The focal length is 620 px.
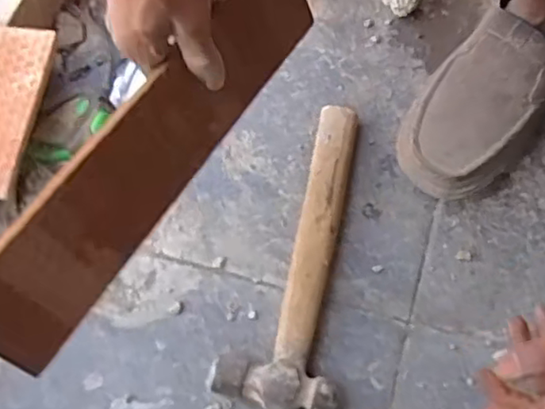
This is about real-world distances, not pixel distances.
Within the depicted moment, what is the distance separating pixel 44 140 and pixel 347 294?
11.18 inches

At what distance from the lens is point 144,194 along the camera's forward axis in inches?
16.64

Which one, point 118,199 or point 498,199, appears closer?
point 118,199

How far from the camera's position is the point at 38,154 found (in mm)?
557

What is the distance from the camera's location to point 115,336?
0.54 meters

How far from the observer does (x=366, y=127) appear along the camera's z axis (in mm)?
552

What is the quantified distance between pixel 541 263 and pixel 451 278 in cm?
7.6

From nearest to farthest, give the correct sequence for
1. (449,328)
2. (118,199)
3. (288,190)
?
(118,199), (449,328), (288,190)

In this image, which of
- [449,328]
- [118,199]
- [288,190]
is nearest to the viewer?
[118,199]

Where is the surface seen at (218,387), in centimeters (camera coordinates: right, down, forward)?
(-3.8, 13.6, 49.1)

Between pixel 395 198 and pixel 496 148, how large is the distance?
9.8 centimetres

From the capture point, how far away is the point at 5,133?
0.52m

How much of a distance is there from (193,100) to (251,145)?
143 millimetres

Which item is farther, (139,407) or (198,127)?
(139,407)

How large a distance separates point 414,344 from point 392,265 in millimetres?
66

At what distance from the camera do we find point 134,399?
52.2cm

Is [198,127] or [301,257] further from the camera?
[301,257]

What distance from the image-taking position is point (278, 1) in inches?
18.38

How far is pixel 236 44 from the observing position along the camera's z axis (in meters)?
0.44

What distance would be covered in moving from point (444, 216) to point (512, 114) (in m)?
0.10

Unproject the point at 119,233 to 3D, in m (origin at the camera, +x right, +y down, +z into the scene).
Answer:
(-0.094, 0.018, 0.414)

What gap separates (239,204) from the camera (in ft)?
1.82

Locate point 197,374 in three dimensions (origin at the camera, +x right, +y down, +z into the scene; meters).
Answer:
(-0.057, 0.133, 0.517)
